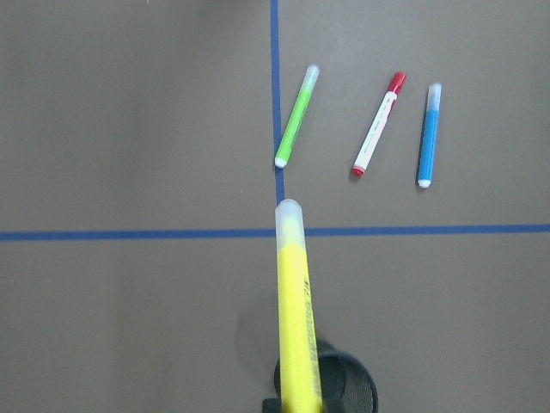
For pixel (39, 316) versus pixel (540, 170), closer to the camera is pixel (39, 316).
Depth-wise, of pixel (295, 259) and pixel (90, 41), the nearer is pixel (295, 259).
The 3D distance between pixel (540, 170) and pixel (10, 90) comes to 67cm.
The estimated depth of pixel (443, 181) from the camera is 50cm.
